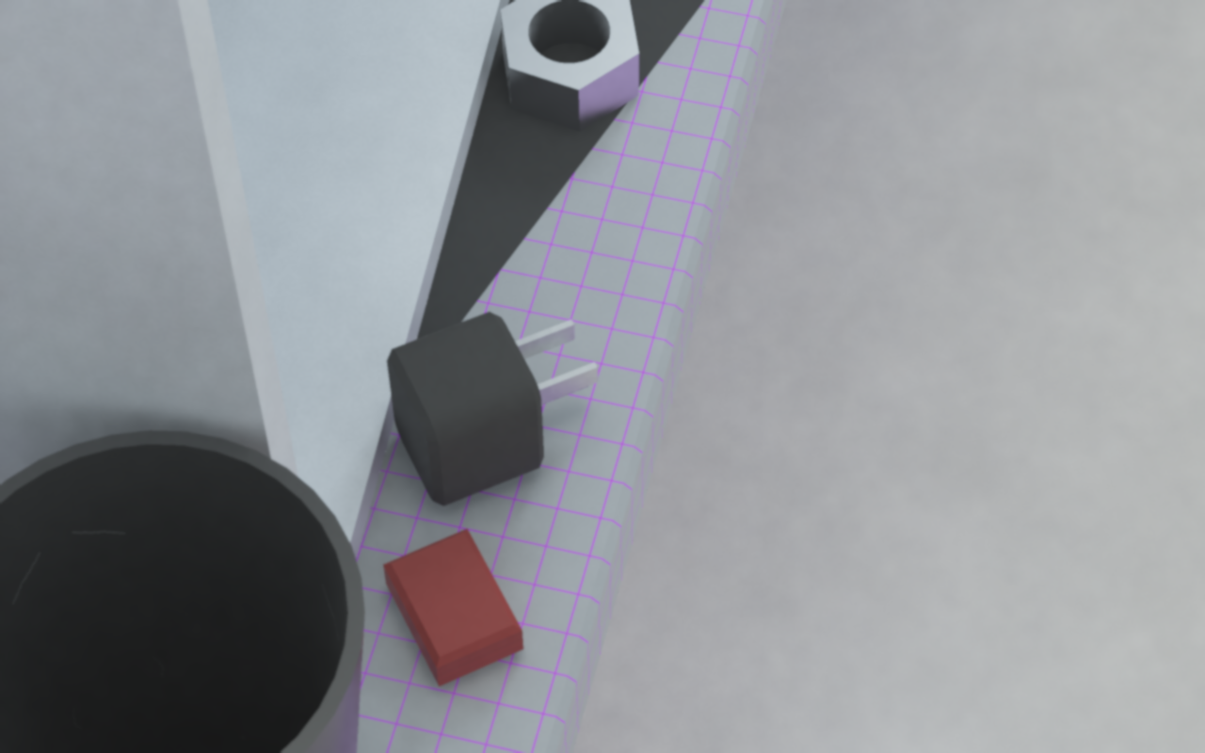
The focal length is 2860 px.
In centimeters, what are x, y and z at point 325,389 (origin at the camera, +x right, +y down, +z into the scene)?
(-6.4, 0.3, 65.8)

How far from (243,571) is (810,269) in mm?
1195

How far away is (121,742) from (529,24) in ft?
0.70

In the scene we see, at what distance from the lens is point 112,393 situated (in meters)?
0.53

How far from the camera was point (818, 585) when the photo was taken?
1.61 meters

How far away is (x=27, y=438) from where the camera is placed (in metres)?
0.55

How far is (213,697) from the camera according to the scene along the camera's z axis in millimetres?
597

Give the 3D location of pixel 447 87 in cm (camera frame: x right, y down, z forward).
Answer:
(-3.8, -7.1, 70.5)

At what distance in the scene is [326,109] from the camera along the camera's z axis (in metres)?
0.70

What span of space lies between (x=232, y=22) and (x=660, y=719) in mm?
906

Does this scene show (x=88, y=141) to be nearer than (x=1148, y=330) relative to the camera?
Yes

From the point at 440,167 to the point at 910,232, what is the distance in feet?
3.54

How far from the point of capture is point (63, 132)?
1.523 feet

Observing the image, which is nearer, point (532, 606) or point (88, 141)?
point (88, 141)

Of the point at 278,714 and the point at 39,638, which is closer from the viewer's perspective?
the point at 39,638

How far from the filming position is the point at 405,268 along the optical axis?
2.218ft

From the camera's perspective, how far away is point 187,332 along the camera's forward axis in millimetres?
509
